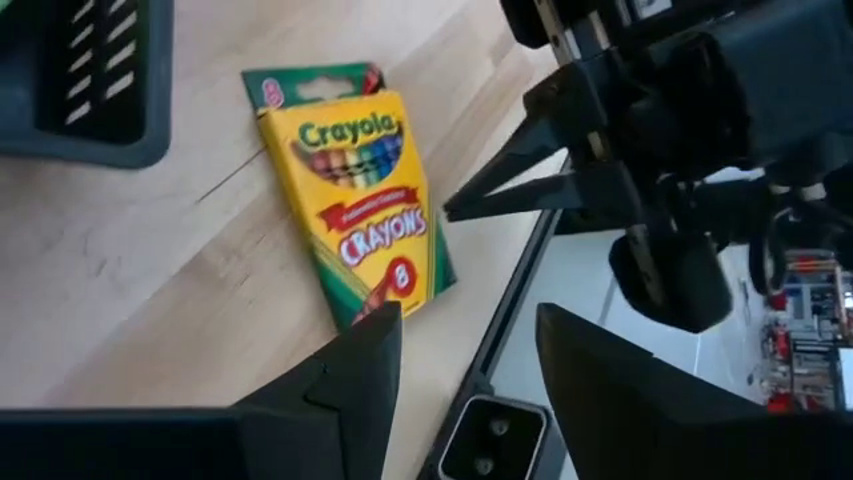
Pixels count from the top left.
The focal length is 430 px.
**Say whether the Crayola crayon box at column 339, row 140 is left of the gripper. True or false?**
True

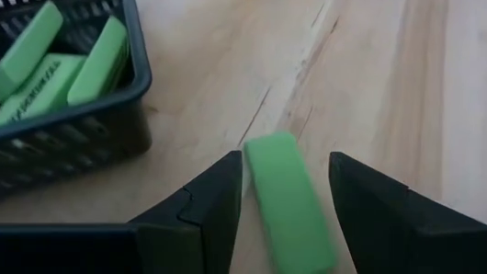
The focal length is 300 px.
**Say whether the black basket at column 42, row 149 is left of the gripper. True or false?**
True

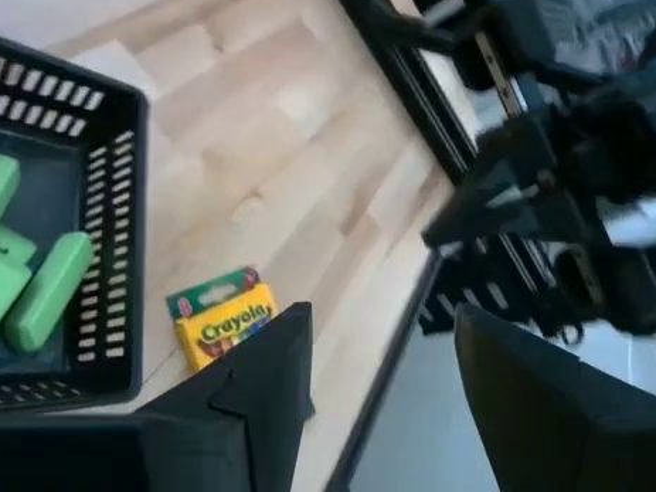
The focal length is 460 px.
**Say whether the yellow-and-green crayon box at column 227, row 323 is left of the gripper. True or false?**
True

